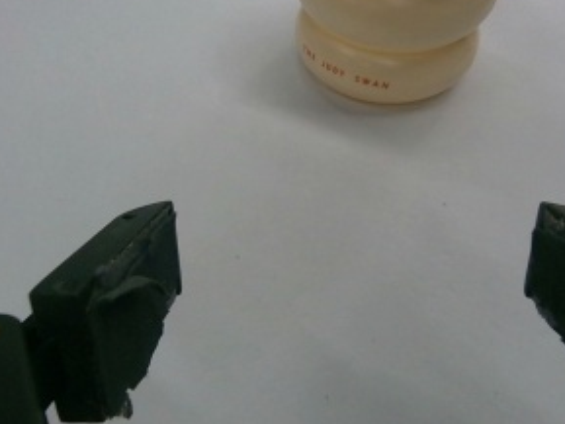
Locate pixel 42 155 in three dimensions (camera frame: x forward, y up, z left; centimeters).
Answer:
(22.2, 2.9, 12.1)

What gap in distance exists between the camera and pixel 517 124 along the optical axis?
0.22m

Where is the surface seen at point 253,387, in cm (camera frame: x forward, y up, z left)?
(15.3, -6.3, 1.0)

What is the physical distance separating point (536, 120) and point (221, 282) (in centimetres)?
18.3

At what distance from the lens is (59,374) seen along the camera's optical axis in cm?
6.9

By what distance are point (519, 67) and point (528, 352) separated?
171 mm

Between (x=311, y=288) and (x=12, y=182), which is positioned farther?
(x=12, y=182)

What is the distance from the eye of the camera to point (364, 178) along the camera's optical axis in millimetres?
202

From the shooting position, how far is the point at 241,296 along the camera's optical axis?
17.3 cm

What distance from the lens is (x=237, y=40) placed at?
10.56 inches

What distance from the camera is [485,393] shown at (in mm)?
146

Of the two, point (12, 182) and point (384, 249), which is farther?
point (12, 182)

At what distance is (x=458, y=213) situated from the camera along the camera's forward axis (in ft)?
0.61

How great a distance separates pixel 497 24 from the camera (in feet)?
0.87

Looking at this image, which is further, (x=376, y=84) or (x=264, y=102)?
(x=264, y=102)

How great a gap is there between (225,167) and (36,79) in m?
0.14

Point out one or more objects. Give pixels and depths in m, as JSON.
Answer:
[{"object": "cup", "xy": [397, 38], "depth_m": 0.189}]

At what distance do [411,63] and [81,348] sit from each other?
18.9 centimetres
